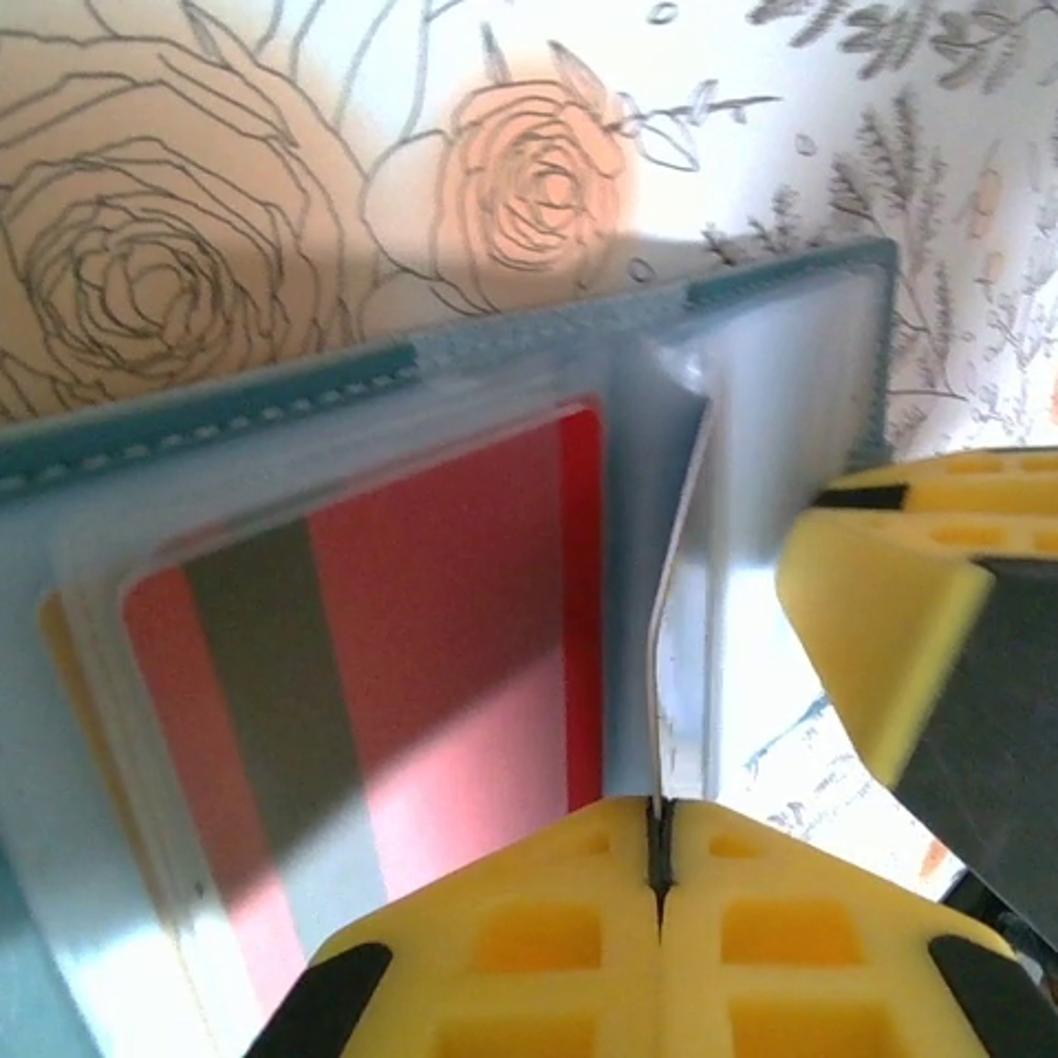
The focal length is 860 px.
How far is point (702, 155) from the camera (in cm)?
11.5
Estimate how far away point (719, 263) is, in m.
0.125
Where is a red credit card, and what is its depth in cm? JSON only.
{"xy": [371, 662], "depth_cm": 8.8}
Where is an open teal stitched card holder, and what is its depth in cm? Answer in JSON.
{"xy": [790, 287], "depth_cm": 13.0}
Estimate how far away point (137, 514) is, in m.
0.068
